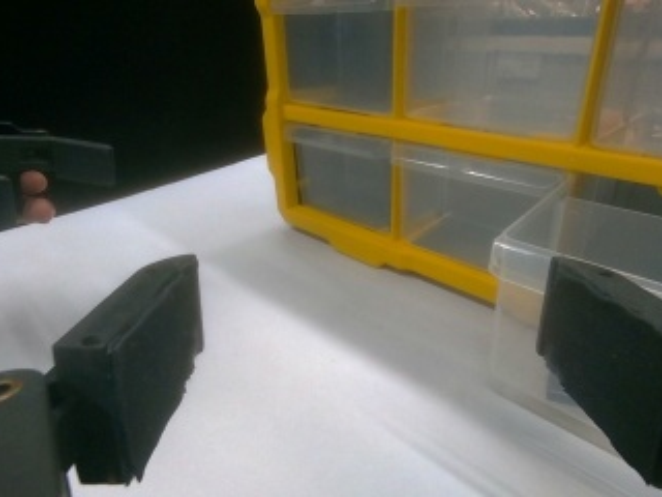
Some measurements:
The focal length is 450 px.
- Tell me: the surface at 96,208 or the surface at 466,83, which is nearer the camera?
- The surface at 466,83
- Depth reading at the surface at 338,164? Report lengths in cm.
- Roughly 38.4 centimeters
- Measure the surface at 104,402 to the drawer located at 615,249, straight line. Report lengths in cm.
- Roughly 23.8 centimeters
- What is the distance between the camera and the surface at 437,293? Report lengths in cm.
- Roughly 33.5 centimeters
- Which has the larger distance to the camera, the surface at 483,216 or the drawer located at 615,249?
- The surface at 483,216
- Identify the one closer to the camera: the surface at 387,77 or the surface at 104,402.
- The surface at 104,402
